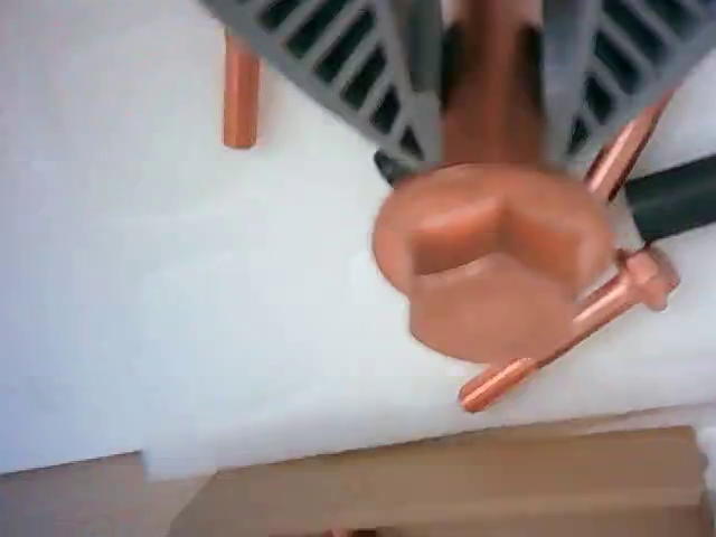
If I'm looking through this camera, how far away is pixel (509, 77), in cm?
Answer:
I'd estimate 7.9 cm.
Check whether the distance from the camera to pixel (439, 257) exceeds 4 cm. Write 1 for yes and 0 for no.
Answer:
1
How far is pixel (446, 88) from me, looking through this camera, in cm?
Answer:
Close to 8.3 cm.
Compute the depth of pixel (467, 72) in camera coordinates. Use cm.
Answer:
About 8.3 cm from the camera.
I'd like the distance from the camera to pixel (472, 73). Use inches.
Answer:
Somewhere near 3.2 in.
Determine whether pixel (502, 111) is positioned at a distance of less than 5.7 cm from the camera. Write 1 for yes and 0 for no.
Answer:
0
